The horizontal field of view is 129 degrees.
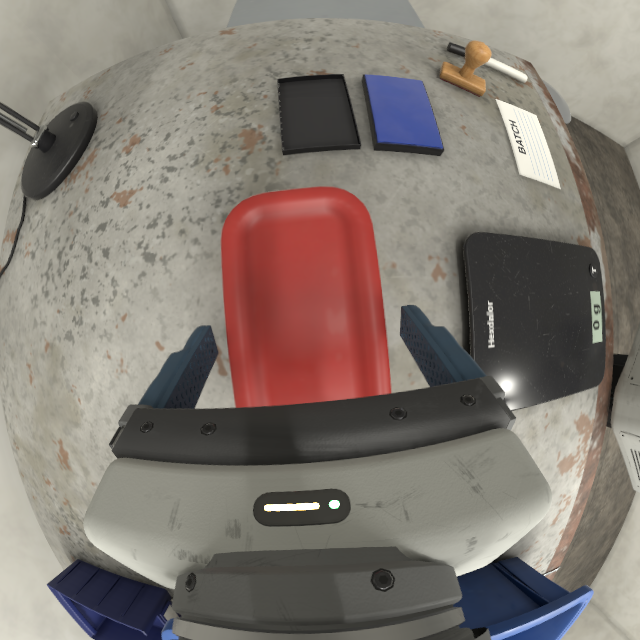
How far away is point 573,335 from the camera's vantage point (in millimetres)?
220

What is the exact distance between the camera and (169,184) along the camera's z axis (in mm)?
239

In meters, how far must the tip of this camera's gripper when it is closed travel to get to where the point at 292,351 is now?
0.017

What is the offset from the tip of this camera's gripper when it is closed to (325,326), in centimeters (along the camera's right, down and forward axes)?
(1.1, -0.2, 0.7)

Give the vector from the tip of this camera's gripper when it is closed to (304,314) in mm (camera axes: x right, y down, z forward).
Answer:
(-2, -9, 7)

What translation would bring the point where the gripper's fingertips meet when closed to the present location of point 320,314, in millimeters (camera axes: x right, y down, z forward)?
(8, -9, 7)

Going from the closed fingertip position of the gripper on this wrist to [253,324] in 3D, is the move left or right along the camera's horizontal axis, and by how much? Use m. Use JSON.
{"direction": "left", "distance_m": 0.033}

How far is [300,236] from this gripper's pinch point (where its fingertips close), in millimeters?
59

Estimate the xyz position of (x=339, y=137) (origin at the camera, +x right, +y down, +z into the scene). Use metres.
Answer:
(0.019, -0.181, 0.241)

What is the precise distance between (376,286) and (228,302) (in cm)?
9.0

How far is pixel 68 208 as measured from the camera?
0.238 m

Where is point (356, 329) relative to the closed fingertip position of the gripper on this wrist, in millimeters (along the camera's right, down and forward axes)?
(30, 0, 7)

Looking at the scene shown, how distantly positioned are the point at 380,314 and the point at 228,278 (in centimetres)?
9.5

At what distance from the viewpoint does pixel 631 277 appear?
3.115 ft

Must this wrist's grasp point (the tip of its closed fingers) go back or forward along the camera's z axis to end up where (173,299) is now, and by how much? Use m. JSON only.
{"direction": "forward", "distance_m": 0.072}

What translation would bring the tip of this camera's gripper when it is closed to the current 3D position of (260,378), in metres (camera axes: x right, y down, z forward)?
(-0.029, 0.030, 0.006)

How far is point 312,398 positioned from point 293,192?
130 millimetres

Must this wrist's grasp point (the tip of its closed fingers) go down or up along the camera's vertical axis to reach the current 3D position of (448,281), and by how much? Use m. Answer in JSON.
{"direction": "up", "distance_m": 0.041}

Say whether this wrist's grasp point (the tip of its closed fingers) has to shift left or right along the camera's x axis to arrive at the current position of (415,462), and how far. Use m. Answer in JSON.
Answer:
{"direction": "right", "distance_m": 0.028}

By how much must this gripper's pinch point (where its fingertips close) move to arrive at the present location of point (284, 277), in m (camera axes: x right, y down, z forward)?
(-0.014, -0.032, 0.008)
